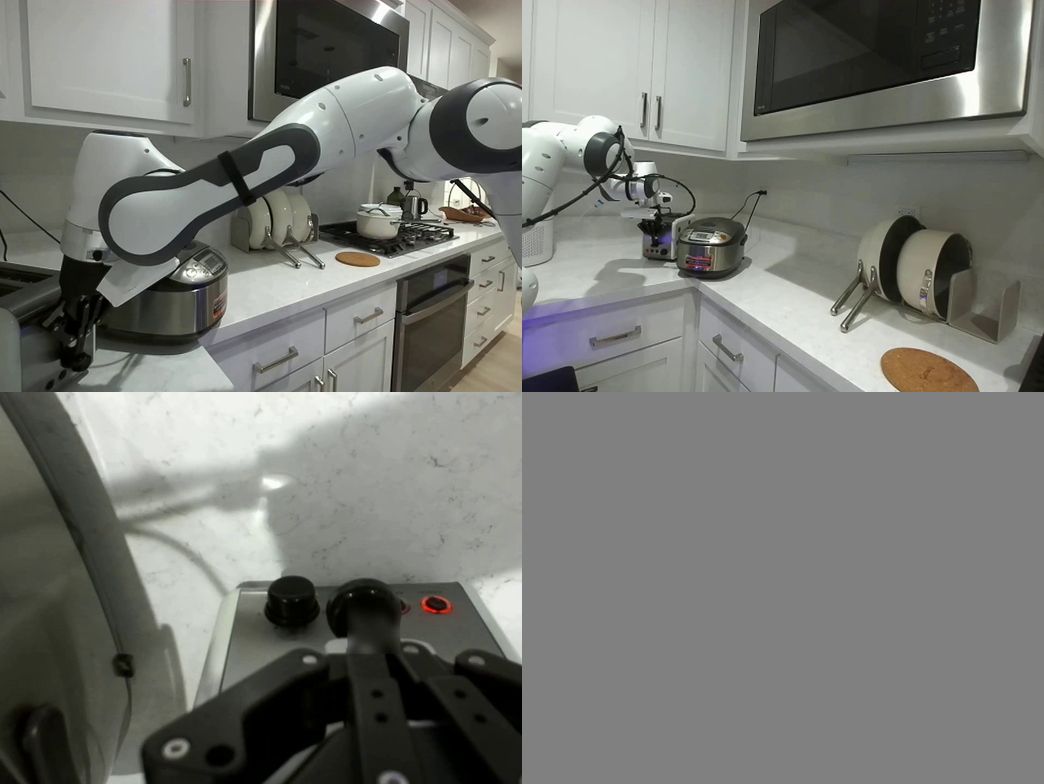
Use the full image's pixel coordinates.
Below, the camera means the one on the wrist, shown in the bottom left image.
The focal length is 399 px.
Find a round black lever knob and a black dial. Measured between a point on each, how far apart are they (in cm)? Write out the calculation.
Round black lever knob: at (342, 606), depth ≈ 17.4 cm
Black dial: at (293, 601), depth ≈ 20.1 cm
Gap across the image ≈ 2.1 cm
Depth gap = 20.1 - 17.4 = 2.7 cm
Total distance = sqrt(gap across the image^2 + depth gap^2) = sqrt(2.1^2 + 2.7^2) = 3.4 cm
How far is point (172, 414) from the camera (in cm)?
20.4
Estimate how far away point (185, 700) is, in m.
0.337
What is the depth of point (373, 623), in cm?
14.9
